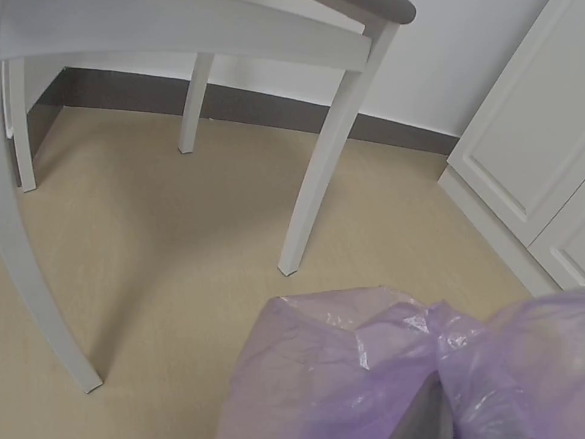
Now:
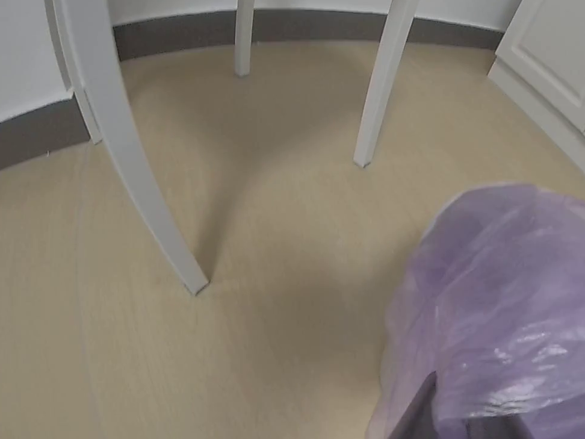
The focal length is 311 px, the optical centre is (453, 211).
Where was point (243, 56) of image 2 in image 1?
[188, 131]
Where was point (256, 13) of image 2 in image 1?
[209, 88]
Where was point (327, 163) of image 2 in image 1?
[249, 266]
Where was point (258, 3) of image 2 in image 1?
[212, 79]
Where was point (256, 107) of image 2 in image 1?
[188, 190]
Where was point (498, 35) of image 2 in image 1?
[453, 140]
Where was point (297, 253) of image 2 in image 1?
[199, 367]
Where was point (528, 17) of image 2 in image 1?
[480, 128]
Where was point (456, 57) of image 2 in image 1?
[408, 159]
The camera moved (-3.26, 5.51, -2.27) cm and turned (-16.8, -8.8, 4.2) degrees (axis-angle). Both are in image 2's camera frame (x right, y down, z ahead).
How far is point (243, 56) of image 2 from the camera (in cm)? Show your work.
Match in image 1: (188, 131)
Lens distortion: too large to triangulate
Depth by eye ≈ 54.0 cm
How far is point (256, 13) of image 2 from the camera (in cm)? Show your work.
Match in image 1: (209, 88)
Lens distortion: too large to triangulate
Depth by eye ≈ 60.4 cm
